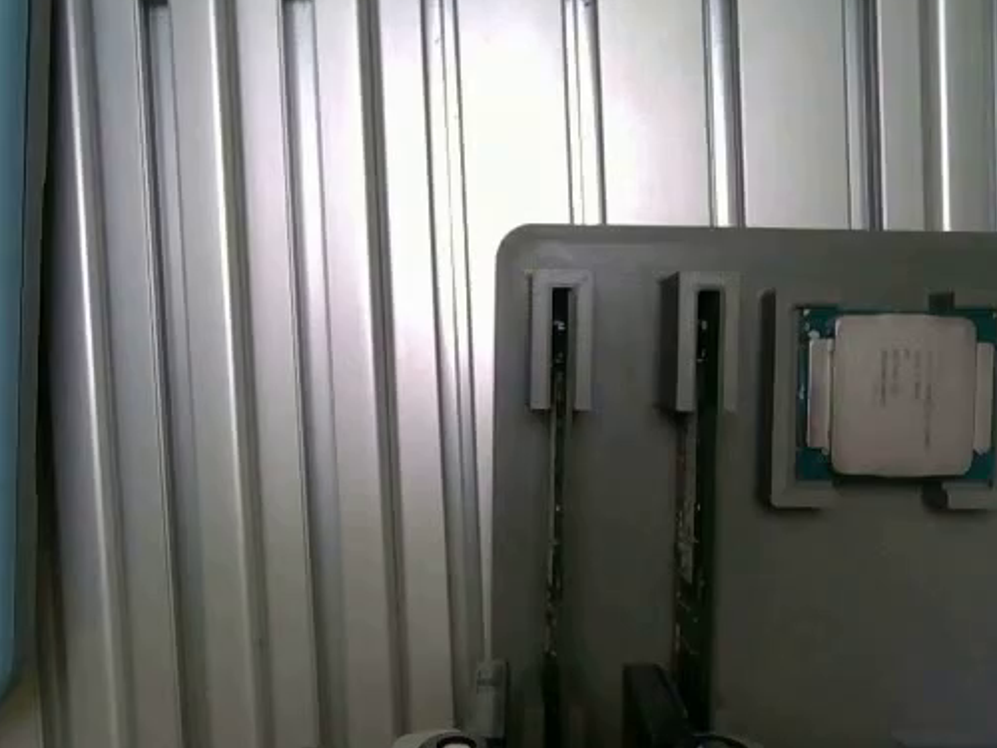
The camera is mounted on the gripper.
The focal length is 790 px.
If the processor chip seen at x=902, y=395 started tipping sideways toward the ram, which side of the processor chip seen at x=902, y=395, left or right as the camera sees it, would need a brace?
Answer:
Left
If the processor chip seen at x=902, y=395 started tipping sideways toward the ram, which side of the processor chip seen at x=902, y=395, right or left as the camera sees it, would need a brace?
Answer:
Left
